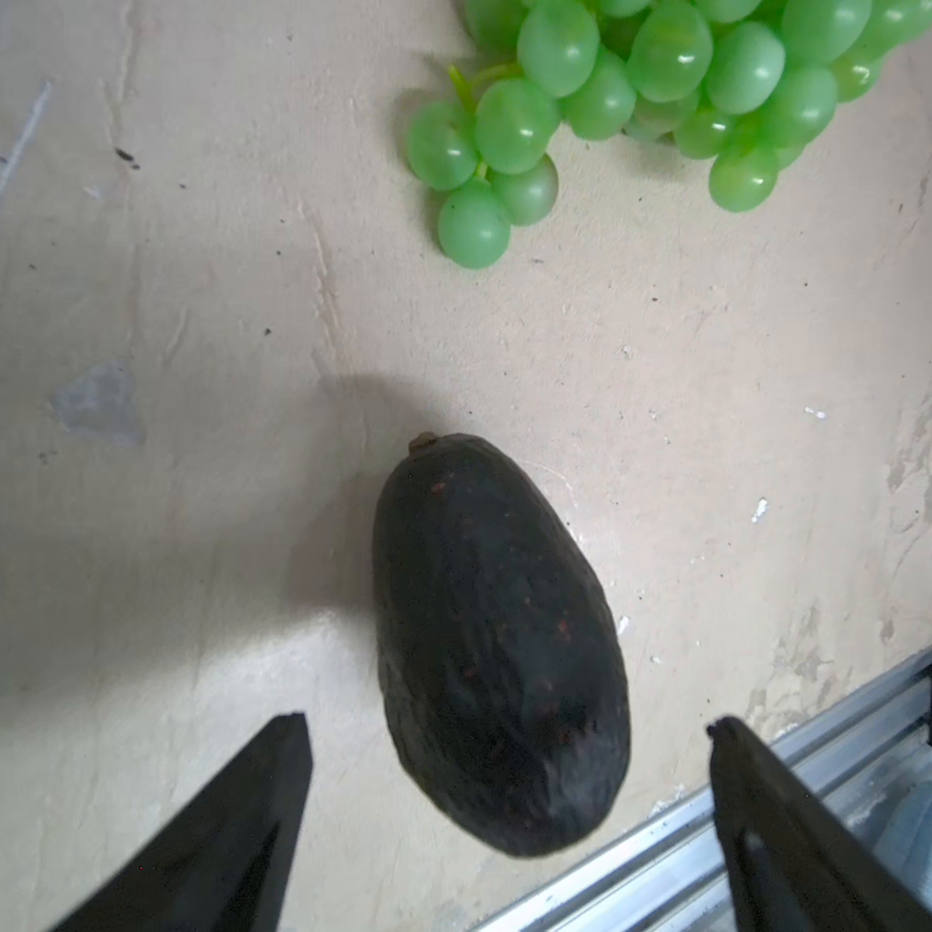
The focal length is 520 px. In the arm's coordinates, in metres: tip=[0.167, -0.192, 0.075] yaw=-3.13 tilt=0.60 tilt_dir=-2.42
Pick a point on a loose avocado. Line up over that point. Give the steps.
Loose avocado: pixel (489, 646)
Where the gripper would land: (487, 731)
Gap right in the image ≈ 0.002 m
Gap up in the image ≈ 0.013 m
Image right, in the arm's axes = (cos(yaw), sin(yaw)) = (cos(-3.13), sin(-3.13)) = (-1.000, -0.012)
Image up, in the arm's axes = (-sin(yaw), cos(yaw)) = (0.012, -1.000)
Move = gap right × image right + gap up × image up = 0.002 × (-1.000, -0.012) + 0.013 × (0.012, -1.000) = (-0.002, -0.013) m
Goal = tip + move = (0.167, -0.192) + (-0.002, -0.013) = (0.165, -0.205) m
Length of the move = √((-0.002)² + (-0.013)²) = 0.013 m
Already lined up (within 0.02 m)? 0.013 < 0.02, so yes
